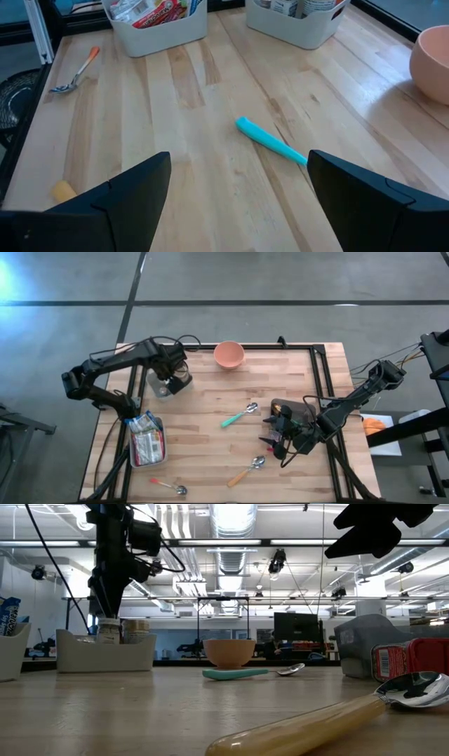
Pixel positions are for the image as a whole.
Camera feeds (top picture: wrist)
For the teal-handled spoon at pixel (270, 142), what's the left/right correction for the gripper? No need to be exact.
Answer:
5 cm to the right
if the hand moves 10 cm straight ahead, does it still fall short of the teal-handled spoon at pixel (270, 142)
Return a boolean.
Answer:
true
